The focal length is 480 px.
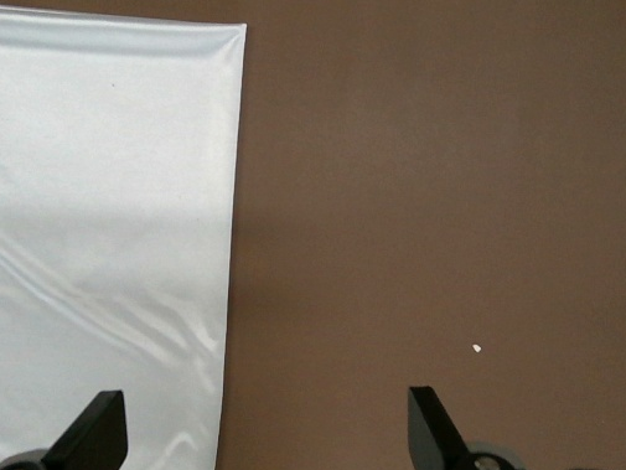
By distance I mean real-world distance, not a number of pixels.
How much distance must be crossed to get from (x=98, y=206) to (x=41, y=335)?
0.552 feet

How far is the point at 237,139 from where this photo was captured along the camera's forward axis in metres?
0.542

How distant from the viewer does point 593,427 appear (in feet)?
1.954

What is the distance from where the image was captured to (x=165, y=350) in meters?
0.559

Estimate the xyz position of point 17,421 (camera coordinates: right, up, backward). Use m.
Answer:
(-0.352, -0.222, -0.565)

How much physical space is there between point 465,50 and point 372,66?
0.106m

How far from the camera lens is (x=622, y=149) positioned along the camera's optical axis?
1.817 feet

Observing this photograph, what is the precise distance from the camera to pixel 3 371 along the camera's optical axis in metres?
0.556

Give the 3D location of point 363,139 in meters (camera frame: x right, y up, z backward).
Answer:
(0.058, 0.109, -0.546)

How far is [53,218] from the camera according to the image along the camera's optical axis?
53.6 cm

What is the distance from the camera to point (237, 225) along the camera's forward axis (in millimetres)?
562

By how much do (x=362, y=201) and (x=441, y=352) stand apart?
207 mm

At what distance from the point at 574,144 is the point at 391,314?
288 millimetres

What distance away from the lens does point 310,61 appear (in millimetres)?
531

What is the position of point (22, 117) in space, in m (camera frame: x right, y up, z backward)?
(-0.323, 0.131, -0.518)

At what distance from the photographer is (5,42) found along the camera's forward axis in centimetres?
50.5

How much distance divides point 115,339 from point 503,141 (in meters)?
0.503

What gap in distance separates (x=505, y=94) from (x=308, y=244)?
0.924 feet
